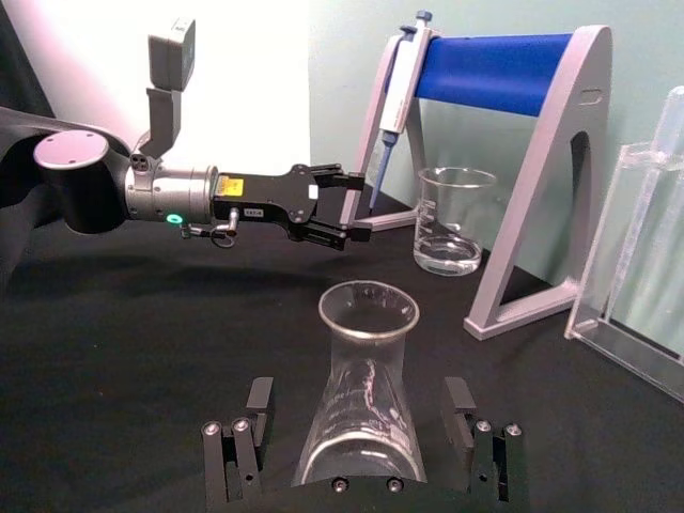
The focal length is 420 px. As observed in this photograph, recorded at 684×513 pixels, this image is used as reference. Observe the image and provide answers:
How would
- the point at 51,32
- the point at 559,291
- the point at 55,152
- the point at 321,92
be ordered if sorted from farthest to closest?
the point at 321,92 > the point at 51,32 > the point at 559,291 > the point at 55,152

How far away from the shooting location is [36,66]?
80.4 centimetres

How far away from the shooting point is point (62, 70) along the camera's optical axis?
822 millimetres

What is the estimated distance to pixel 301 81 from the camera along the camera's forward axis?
3.326 feet

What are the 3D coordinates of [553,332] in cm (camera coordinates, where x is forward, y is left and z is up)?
(41.9, -21.4, -7.6)

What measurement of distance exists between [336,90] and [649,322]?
0.728m

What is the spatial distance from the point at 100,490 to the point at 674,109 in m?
0.480

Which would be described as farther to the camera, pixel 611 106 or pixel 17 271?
pixel 17 271

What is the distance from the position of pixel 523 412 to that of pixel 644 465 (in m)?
0.080

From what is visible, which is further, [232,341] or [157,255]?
[157,255]

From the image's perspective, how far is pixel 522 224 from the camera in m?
0.371

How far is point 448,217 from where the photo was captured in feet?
1.633

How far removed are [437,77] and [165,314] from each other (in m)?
0.397

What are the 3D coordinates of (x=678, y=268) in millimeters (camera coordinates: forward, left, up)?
(375, -305, -11)

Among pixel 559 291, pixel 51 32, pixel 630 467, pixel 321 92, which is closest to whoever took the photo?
pixel 630 467

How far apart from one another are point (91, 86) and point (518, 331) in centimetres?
91.8

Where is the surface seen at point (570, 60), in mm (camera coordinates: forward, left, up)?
(332, -184, 156)

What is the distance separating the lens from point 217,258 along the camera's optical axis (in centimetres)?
55.7

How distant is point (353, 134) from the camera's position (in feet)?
2.897

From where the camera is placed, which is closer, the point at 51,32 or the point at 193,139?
the point at 51,32

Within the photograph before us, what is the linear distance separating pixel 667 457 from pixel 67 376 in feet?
1.526

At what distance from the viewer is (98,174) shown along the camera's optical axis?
0.361m

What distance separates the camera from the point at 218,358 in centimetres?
37.8
